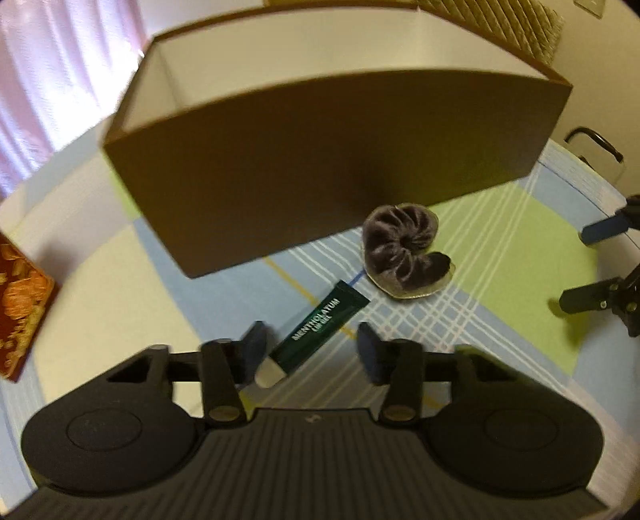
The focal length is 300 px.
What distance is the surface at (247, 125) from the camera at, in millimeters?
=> Roughly 121 millimeters
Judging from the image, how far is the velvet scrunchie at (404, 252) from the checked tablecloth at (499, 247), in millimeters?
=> Roughly 104 millimeters
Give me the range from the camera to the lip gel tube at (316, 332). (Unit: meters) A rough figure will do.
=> Roughly 0.17 meters
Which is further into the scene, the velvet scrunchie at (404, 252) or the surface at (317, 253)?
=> The surface at (317, 253)
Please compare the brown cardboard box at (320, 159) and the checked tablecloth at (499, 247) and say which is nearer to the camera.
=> The brown cardboard box
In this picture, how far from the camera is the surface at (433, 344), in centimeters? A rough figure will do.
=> Roughly 17 centimeters
